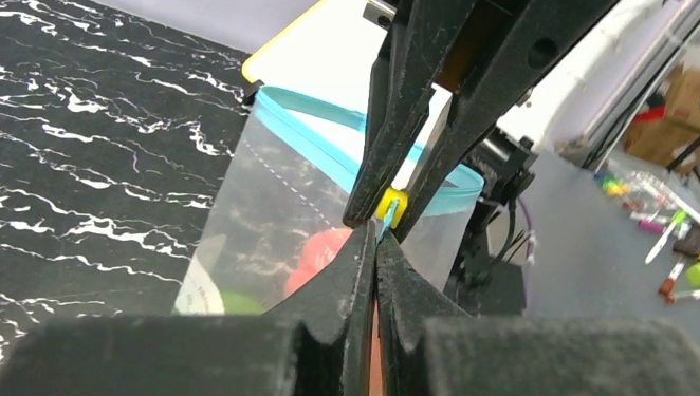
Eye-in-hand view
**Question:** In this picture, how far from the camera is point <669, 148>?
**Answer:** 2.412 m

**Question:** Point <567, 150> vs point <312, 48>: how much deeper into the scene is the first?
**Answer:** 0.153 m

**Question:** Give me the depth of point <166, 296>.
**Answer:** 0.415 m

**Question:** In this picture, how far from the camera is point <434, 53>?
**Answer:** 0.135 m

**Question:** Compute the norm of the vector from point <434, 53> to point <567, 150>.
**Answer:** 0.749 m

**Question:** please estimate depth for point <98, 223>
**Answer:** 0.447 m

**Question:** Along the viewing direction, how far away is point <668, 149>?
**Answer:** 2.416 m

